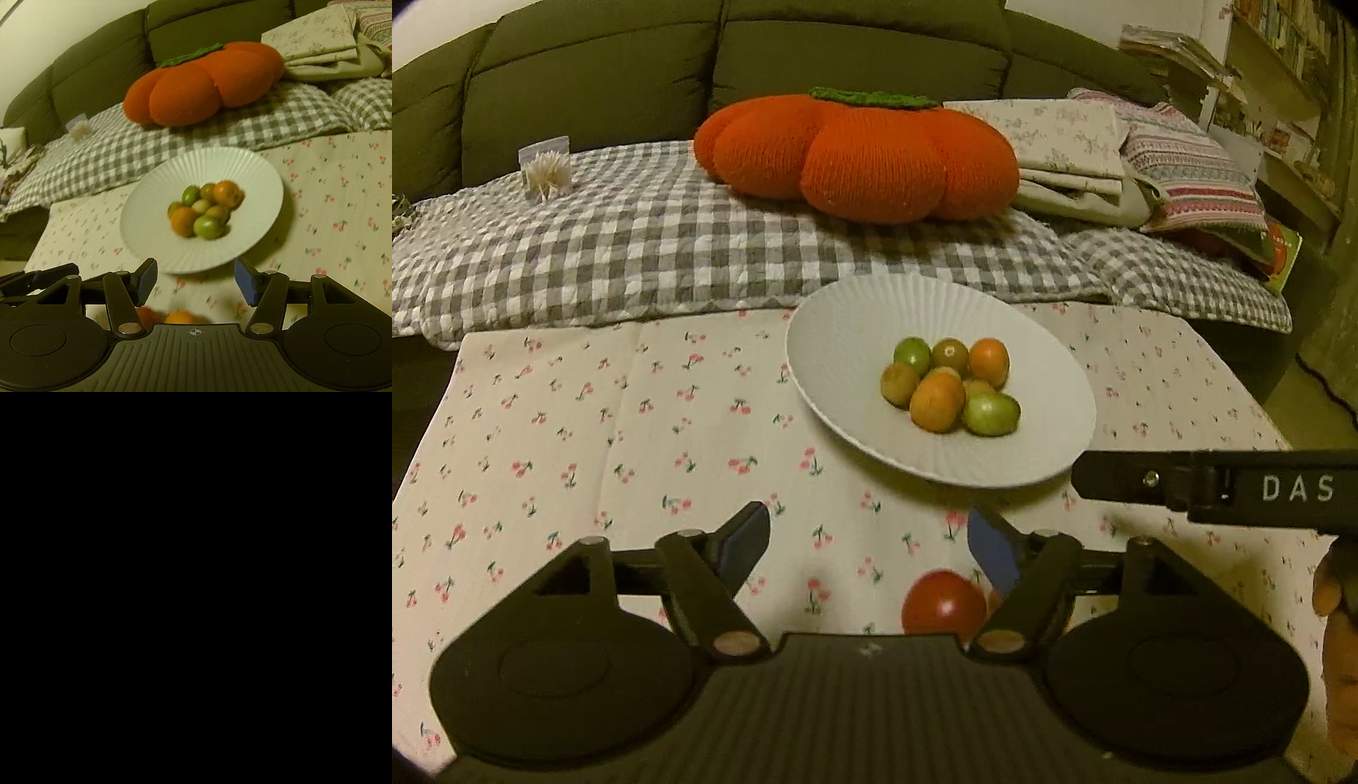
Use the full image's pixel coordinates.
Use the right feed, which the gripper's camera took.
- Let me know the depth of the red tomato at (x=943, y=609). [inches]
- 7.0 in.
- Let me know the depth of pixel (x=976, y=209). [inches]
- 15.8 in.
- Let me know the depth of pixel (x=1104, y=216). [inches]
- 21.8 in.
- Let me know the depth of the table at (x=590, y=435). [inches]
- 10.0 in.
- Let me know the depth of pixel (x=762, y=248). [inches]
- 14.3 in.
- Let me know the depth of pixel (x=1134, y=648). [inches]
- 2.1 in.
